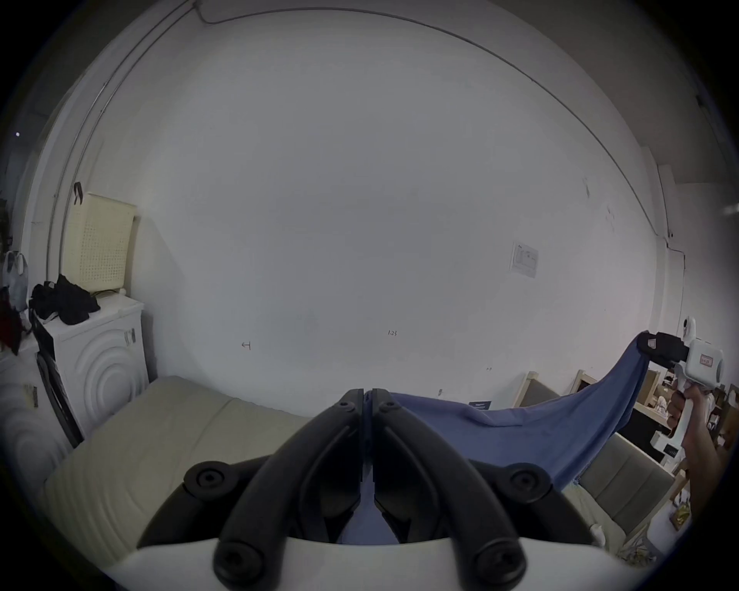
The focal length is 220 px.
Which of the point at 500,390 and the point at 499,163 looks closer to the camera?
the point at 499,163

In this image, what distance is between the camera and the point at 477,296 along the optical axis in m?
0.99

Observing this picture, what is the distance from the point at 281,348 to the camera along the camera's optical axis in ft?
2.97

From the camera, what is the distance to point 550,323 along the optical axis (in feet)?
3.58

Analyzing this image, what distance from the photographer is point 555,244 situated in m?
1.02

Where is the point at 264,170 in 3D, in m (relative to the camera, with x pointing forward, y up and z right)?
(0.793, 0.558, -0.465)

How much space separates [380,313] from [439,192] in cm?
61.4

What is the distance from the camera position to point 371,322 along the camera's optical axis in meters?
0.94

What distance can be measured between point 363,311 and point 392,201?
1.619 feet

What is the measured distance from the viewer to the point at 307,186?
0.83 meters

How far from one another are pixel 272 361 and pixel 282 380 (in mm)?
105

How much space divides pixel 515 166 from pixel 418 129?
61.1cm

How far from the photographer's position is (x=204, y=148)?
0.72 meters

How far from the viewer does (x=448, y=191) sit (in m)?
0.91

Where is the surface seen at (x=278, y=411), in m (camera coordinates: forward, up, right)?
(0.878, -0.537, -0.429)

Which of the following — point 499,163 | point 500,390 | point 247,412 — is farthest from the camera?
point 500,390

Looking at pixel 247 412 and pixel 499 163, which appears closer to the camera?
pixel 247 412

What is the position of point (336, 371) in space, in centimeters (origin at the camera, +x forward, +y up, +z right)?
(94.9, -33.9, -14.9)

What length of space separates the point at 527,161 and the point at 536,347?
116.1 centimetres

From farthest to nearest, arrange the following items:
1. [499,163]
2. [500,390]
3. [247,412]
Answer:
[500,390], [499,163], [247,412]

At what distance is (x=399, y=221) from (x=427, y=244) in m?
0.16

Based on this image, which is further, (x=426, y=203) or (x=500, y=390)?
(x=500, y=390)

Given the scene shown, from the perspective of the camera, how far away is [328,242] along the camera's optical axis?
0.88 m
